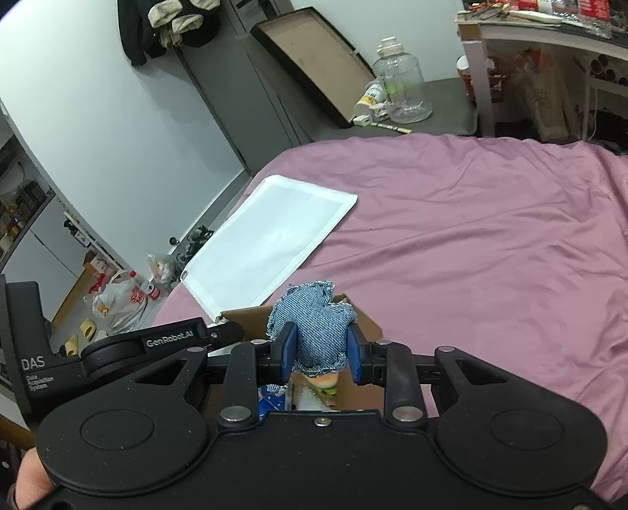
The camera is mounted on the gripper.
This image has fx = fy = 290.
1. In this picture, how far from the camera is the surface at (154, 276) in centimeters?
approximately 126.7cm
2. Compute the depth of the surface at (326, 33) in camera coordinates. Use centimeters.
approximately 81.0cm
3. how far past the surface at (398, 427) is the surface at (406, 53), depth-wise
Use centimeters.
approximately 51.8cm
